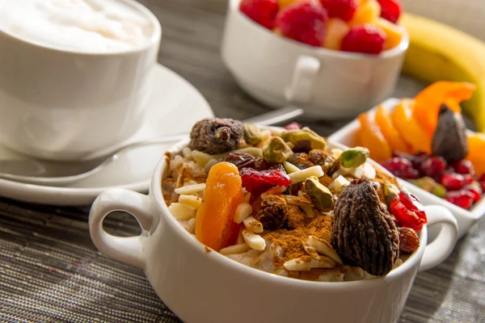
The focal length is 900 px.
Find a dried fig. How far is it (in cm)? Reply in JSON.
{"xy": [364, 229], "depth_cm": 31.4}
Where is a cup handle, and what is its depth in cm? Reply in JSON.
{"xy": [120, 243], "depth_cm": 34.9}
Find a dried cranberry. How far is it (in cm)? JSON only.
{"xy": [263, 179], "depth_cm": 33.7}
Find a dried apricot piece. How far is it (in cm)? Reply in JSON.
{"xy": [220, 207], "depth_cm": 32.2}
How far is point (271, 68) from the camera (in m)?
0.52
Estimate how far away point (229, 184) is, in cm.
32.5
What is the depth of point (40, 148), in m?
0.41
